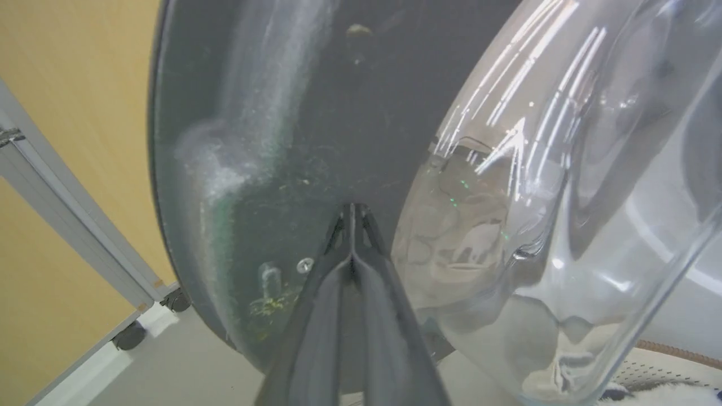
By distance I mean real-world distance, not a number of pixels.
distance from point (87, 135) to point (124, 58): 13.3 cm
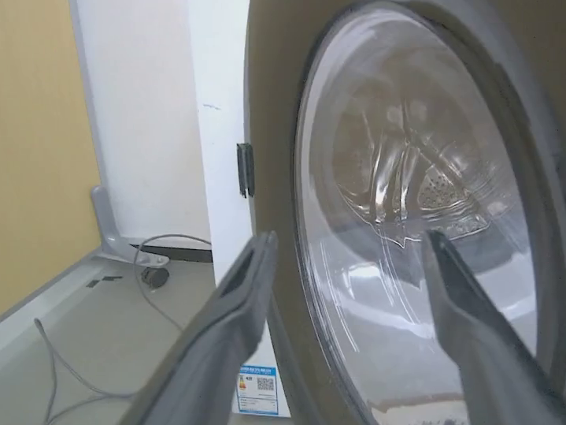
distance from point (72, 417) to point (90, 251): 50.5 cm
